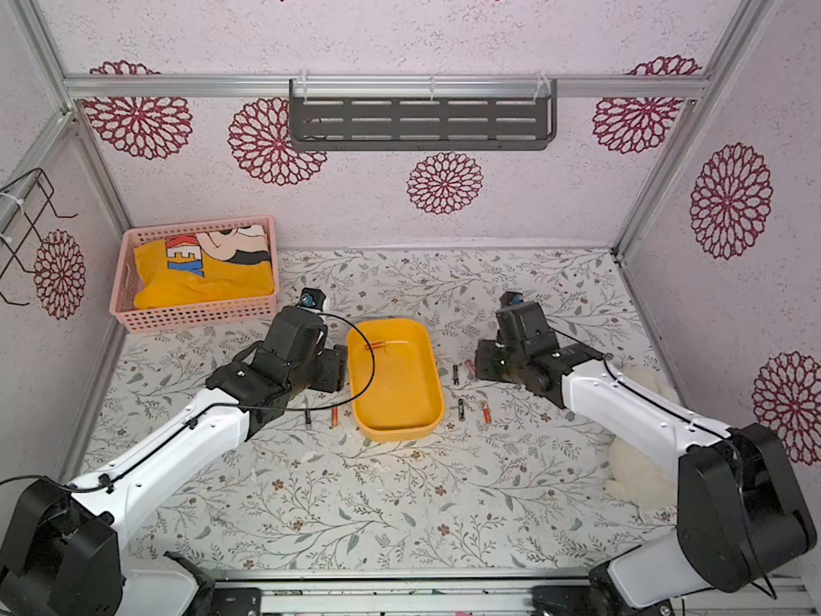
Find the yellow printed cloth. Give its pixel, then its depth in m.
(232, 259), 1.131 m
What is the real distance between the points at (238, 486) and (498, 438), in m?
0.47
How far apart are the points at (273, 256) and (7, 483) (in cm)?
72.7
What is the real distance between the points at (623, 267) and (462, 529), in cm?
80.7
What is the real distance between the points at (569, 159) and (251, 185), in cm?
69.5
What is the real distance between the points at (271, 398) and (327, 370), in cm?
16.9
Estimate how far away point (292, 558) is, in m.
0.81
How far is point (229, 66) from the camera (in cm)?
93.7
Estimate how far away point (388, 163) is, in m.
1.11
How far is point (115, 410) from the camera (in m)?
0.98
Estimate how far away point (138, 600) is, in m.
0.54
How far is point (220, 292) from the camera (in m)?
1.06
